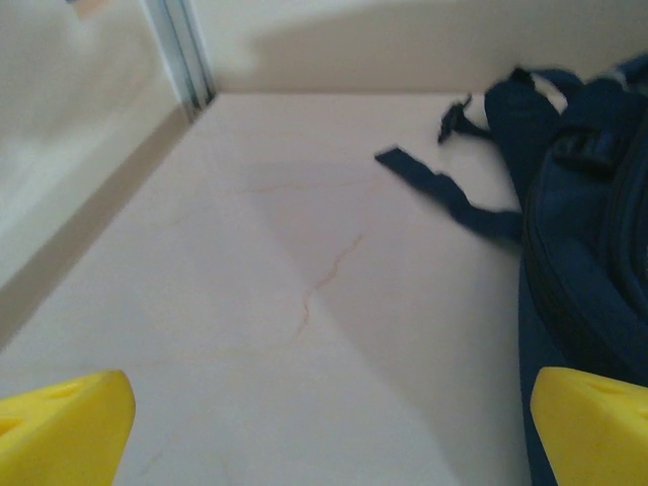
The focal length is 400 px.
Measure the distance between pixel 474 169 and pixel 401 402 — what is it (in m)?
0.21

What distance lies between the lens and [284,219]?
30.9cm

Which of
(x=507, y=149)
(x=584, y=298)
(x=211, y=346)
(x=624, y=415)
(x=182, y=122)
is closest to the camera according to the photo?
(x=624, y=415)

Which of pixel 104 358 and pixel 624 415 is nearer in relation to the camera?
pixel 624 415

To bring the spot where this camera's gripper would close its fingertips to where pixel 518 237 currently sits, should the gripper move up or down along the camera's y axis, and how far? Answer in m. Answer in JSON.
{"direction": "up", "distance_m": 0.037}

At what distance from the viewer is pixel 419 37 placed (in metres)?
0.43

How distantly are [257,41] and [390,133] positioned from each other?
0.689ft

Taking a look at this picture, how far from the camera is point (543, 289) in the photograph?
17.8 cm

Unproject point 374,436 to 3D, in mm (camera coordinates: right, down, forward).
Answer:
(24, 94, 190)

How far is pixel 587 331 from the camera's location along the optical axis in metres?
0.15

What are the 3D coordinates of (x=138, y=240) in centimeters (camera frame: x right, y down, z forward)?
(-14.6, 0.0, 30.9)

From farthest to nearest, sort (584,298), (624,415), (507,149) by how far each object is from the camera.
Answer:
1. (507,149)
2. (584,298)
3. (624,415)

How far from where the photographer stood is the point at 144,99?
0.43m

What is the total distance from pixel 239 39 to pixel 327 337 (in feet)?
1.28

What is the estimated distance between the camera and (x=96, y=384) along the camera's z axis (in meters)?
0.08

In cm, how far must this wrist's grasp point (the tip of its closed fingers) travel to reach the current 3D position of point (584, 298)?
12.2

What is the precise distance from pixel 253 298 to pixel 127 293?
0.09 meters

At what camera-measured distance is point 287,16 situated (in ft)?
1.44

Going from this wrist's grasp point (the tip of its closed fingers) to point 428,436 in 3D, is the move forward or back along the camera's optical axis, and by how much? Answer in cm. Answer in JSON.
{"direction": "forward", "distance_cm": 9.4}

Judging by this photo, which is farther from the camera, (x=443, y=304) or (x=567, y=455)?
(x=443, y=304)

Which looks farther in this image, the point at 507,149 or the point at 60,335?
the point at 507,149

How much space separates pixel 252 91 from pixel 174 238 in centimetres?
27.9

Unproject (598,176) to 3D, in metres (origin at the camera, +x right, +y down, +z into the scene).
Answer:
(0.158, -0.037, 0.228)

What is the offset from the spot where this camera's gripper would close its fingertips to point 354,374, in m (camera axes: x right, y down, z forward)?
(0.014, 0.037, 0.120)

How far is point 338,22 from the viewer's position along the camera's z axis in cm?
43.3

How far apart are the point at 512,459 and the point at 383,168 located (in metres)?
0.23

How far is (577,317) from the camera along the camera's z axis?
156 mm
